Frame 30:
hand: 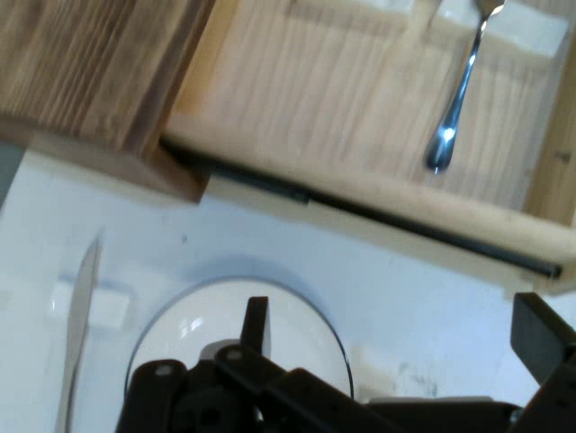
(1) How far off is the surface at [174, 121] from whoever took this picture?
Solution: 15.6 inches
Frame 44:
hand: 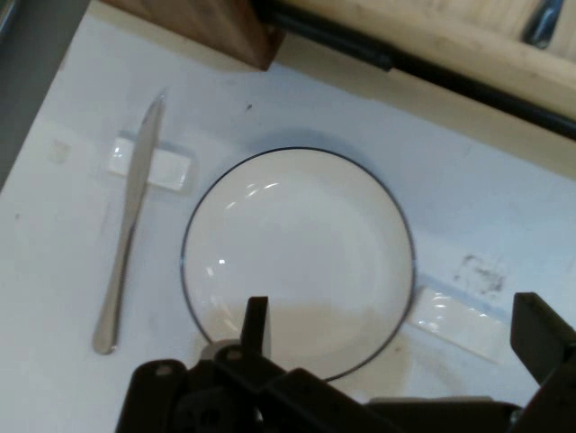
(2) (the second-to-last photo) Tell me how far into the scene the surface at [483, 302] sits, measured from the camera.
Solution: 17.6 inches
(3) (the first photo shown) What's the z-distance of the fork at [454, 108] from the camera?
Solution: 18.1 inches
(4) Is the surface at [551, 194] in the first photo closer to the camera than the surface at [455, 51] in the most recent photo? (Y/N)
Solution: N
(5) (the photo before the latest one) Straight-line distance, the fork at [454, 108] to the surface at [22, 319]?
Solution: 16.6 inches
